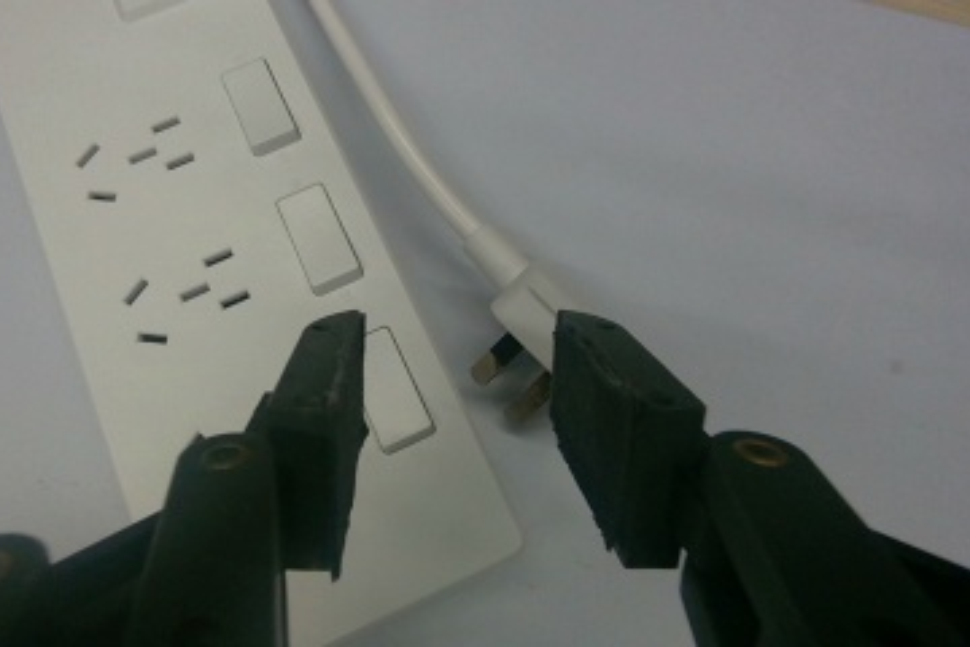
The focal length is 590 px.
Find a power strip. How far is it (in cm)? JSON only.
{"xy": [208, 235], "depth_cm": 15.7}
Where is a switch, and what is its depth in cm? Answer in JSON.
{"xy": [251, 87], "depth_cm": 16.6}
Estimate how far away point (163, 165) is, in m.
0.162
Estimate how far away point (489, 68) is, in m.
0.194
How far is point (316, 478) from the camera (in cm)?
7.1
